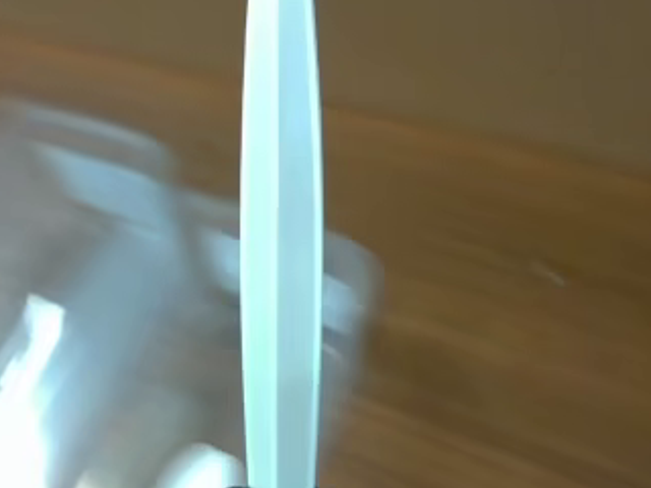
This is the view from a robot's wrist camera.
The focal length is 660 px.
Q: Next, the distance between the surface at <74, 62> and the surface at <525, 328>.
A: 46.2 centimeters
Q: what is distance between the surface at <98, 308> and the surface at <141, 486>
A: 13.3 centimeters
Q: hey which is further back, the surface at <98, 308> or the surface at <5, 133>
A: the surface at <5, 133>
